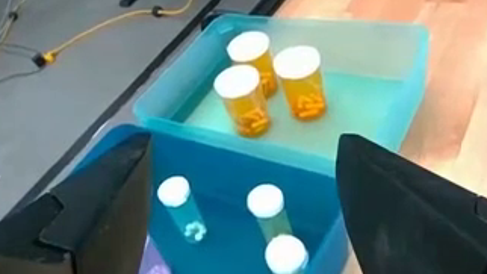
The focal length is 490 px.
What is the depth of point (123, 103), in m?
2.28
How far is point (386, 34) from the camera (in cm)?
48.8
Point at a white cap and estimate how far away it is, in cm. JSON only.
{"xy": [288, 256], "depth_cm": 32.8}
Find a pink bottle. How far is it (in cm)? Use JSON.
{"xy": [153, 271], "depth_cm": 40.1}
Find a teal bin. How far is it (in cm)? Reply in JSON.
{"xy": [374, 52], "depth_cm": 51.0}
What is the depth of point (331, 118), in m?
0.51
